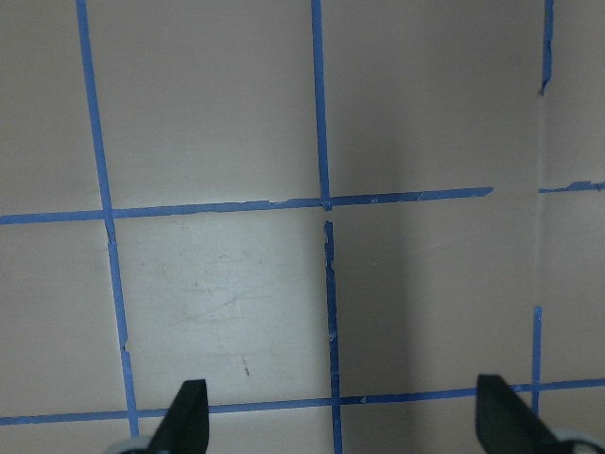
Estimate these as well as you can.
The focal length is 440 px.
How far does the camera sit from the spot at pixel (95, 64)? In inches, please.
17.9
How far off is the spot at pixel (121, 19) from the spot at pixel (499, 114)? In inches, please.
16.2
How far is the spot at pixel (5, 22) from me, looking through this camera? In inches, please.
17.6
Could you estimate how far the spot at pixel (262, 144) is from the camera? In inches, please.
18.6
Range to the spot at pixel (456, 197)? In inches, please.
19.2
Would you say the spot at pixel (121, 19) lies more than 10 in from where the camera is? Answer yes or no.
Yes.
